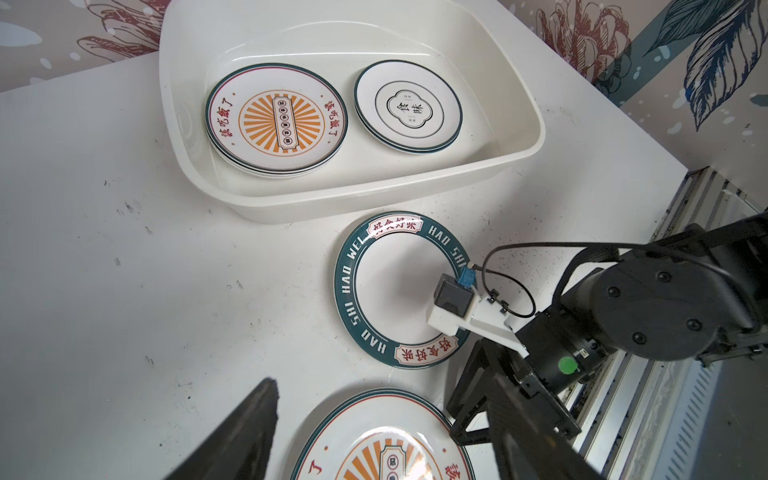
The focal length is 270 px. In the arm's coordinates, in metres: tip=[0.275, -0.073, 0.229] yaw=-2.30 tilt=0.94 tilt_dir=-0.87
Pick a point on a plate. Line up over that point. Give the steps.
Plate: at (276, 112)
Going straight down, the gripper lands at: (341, 382)
Offset right in the image ≈ -0.111 m
Offset up in the image ≈ 0.316 m
Image right, in the arm's axes = (cos(yaw), sin(yaw)) = (cos(-2.30), sin(-2.30)) = (-0.666, -0.746)
Image up, in the arm's axes = (-sin(yaw), cos(yaw)) = (0.746, -0.666)
Move = offset right * image right + offset up * image up = -0.111 * (-0.666, -0.746) + 0.316 * (0.746, -0.666) = (0.310, -0.128) m
New position = tip + move = (0.275, -0.073) + (0.310, -0.128) = (0.585, -0.201) m
Distance to move = sqrt(0.310^2 + (-0.128)^2) = 0.335 m
Already lined up (within 0.02 m)? 0.335 >= 0.02, so no
